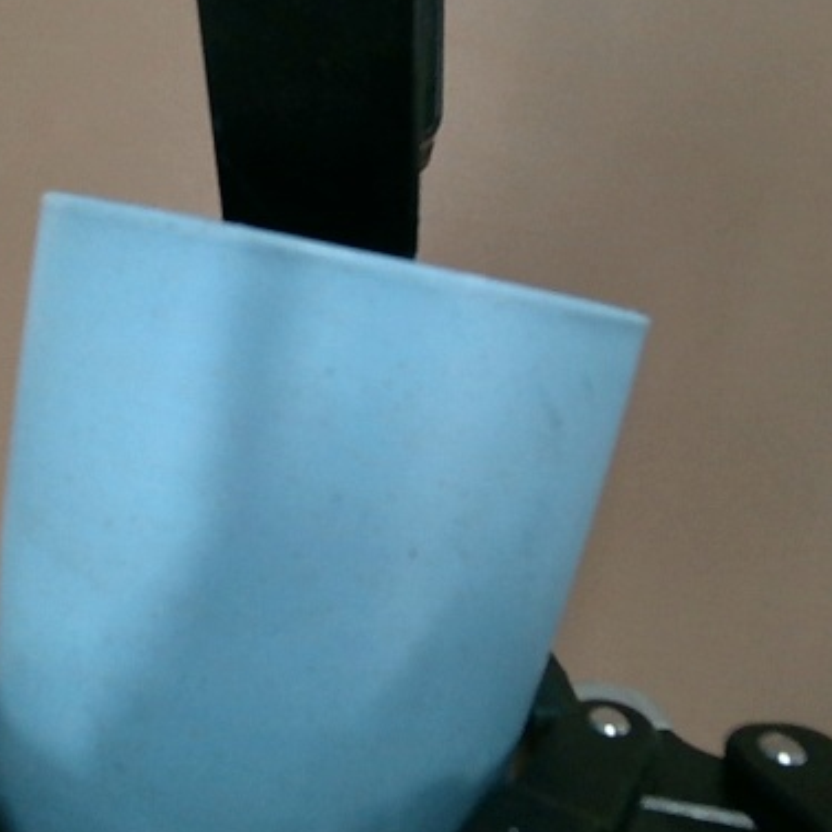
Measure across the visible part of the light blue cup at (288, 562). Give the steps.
True size: about 6.7 cm
Edge pixels: (6, 515), (561, 608)
Apparent size = sqrt((561 - 6)^2 + (608 - 515)^2) = 563 px
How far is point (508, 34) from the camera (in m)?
0.632
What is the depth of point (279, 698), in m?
0.089
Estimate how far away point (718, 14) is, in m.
0.638
